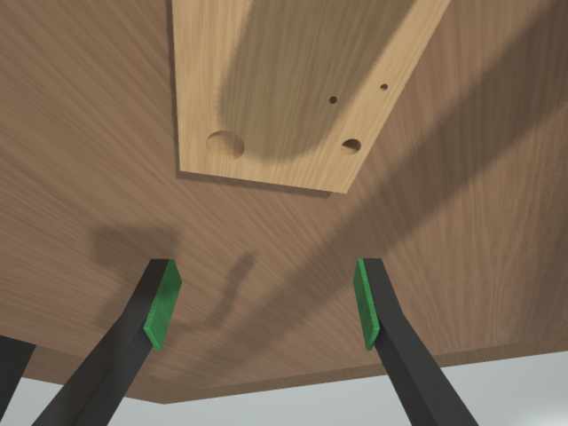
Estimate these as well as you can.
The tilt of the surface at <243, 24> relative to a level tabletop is 0 degrees.
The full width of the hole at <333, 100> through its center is 5 mm.
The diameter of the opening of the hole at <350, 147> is 14 mm.
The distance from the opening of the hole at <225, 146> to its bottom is 7 mm.
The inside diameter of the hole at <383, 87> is 5 mm.
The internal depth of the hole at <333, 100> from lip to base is 7 mm.
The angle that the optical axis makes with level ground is 40 degrees.
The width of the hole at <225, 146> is 26 mm.
